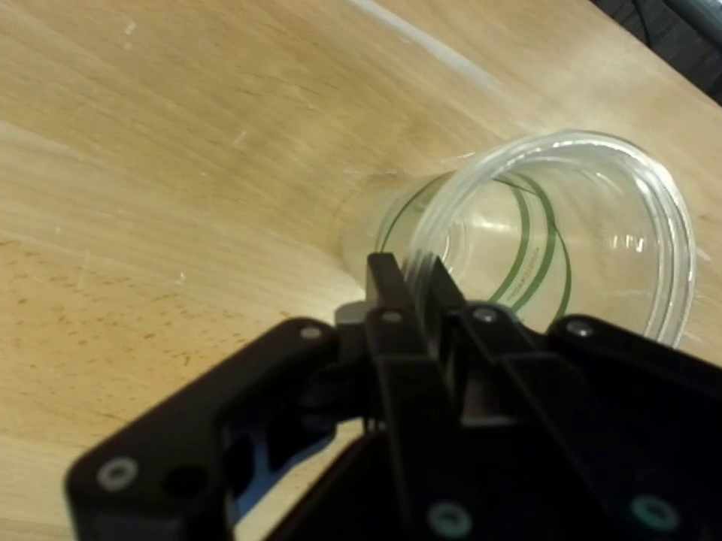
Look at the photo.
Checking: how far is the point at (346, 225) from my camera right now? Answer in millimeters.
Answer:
260 millimeters
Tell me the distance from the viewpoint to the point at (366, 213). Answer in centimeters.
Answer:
26.1 centimeters
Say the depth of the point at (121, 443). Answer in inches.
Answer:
3.4 inches
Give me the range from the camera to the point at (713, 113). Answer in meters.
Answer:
0.321 meters
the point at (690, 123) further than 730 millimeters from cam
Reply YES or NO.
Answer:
NO
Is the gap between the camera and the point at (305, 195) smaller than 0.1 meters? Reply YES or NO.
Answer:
NO
